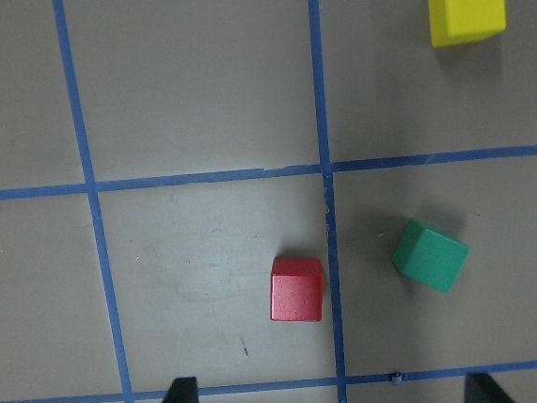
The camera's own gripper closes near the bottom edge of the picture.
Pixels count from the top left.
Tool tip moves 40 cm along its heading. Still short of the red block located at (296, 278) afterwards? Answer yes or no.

no

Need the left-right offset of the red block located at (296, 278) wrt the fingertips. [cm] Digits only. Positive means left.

1.2

